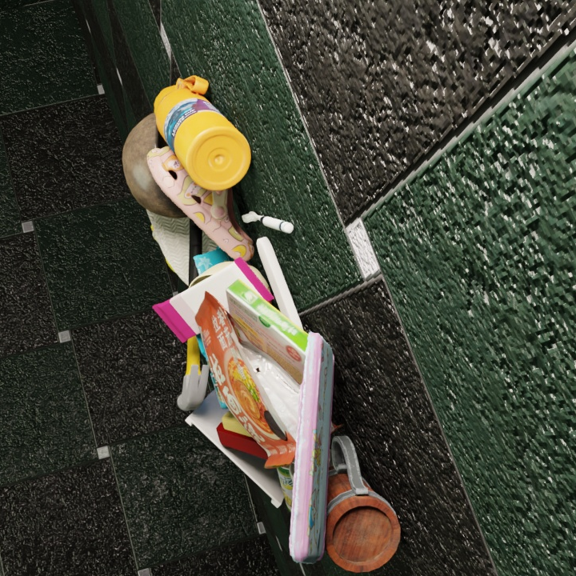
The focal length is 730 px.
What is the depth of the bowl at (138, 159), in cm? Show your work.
Edge pixels: (146, 115), (179, 218)
Real size: about 16.3 cm
Size in the image = sqrt((179 - 146)^2 + (218 - 115)^2) = 108 px
Depth = focal length * real size / size in the image = 730 * 16.3 / 108 = 110.2 cm
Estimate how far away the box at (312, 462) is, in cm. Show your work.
Edge pixels: (319, 333), (305, 563)
Real size: about 23.1 cm
Size in the image = sqrt((319 - 305)^2 + (563 - 333)^2) = 230 px
Depth = focal length * real size / size in the image = 730 * 23.1 / 230 = 73.3 cm
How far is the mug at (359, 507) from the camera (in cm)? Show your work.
Edge pixels: (351, 440), (344, 570)
Real size: about 14.1 cm
Size in the image = sqrt((351 - 344)^2 + (570 - 440)^2) = 130 px
Depth = focal length * real size / size in the image = 730 * 14.1 / 130 = 79.2 cm
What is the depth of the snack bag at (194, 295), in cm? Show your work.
Edge pixels: (163, 320), (261, 273)
Real size: about 14.5 cm
Size in the image = sqrt((261 - 163)^2 + (320 - 273)^2) = 109 px
Depth = focal length * real size / size in the image = 730 * 14.5 / 109 = 97.1 cm
